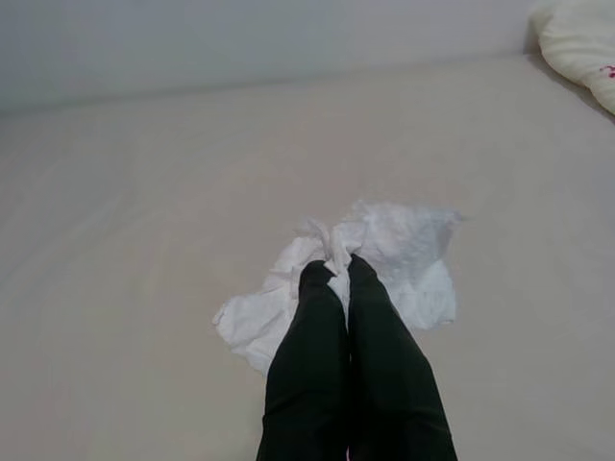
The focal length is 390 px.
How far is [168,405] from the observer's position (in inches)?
13.35

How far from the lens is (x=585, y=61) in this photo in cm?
63.5

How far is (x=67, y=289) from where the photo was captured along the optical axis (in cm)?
45.2

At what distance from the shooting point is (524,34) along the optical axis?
0.78m

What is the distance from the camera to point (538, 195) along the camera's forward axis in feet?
1.51

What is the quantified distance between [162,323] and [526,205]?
1.390 ft

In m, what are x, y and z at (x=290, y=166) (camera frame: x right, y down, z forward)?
(-0.029, -0.091, 0.573)

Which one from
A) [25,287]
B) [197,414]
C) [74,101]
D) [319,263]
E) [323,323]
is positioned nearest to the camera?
[323,323]

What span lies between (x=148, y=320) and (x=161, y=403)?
3.75 inches

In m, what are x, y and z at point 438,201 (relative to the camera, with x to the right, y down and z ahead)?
(0.155, -0.034, 0.475)

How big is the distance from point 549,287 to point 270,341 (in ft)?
1.17

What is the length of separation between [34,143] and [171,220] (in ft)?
1.65

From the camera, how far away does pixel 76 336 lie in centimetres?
40.3

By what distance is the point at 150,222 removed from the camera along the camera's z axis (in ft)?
1.70

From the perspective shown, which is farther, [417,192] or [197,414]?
[417,192]

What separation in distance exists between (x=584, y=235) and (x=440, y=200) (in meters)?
0.15

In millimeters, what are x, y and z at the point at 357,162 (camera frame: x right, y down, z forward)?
(67, -94, 556)

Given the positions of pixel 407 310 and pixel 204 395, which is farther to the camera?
pixel 204 395

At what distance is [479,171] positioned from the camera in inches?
19.95

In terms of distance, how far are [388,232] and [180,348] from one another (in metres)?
0.32

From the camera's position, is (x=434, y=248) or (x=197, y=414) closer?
(x=434, y=248)

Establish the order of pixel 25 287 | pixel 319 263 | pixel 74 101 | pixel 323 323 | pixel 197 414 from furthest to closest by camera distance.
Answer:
pixel 74 101, pixel 25 287, pixel 197 414, pixel 319 263, pixel 323 323

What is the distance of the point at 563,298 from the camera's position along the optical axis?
362 mm
